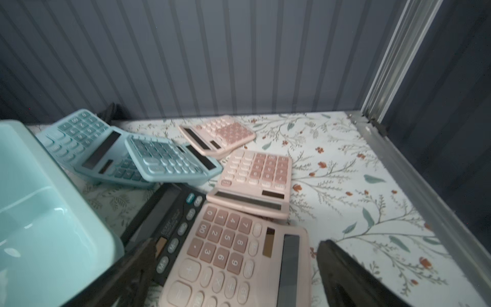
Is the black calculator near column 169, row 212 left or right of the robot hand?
left

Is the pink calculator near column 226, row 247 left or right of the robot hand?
left

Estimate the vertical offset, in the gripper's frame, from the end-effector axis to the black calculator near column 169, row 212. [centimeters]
10.7 down

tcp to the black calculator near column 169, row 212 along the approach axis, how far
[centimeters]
13.1

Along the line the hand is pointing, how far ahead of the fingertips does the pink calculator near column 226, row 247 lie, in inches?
3.1

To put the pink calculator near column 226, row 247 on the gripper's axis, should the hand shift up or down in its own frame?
down

